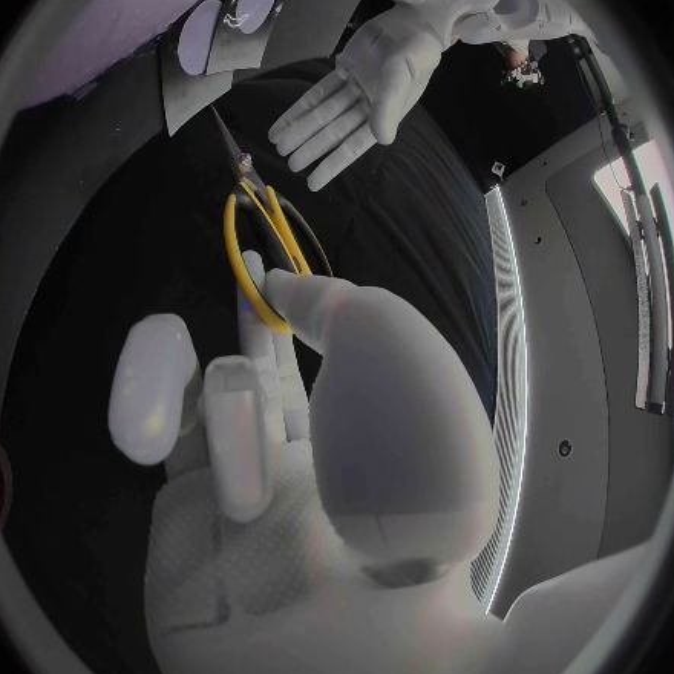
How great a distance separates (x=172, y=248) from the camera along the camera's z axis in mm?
385

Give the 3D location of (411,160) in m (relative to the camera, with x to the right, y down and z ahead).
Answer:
(0.473, -0.877, 1.061)

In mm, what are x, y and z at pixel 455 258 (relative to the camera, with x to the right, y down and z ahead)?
(725, -382, 1108)

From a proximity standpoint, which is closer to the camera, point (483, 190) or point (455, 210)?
point (455, 210)

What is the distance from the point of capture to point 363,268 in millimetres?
689

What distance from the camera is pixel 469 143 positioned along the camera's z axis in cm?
169.5

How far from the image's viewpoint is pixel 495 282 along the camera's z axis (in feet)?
4.77

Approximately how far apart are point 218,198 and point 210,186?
44mm

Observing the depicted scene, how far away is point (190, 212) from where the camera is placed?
41.6 centimetres

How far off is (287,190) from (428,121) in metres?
1.96

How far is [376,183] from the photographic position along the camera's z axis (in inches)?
32.16

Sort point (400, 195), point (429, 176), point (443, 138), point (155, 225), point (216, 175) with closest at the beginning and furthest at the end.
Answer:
1. point (155, 225)
2. point (216, 175)
3. point (400, 195)
4. point (429, 176)
5. point (443, 138)

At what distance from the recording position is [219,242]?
1.478 ft

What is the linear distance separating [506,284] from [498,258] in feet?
0.92

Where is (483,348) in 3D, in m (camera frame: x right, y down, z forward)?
(0.939, 0.057, 1.137)

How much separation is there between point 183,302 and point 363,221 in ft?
2.09

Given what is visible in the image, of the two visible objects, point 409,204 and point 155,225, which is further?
point 409,204

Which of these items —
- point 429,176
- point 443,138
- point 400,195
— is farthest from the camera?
point 443,138

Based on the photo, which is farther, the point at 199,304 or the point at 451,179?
the point at 451,179

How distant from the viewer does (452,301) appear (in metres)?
1.00

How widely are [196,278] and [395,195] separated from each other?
0.89 m

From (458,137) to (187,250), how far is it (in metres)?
2.75

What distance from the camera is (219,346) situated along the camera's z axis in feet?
1.39
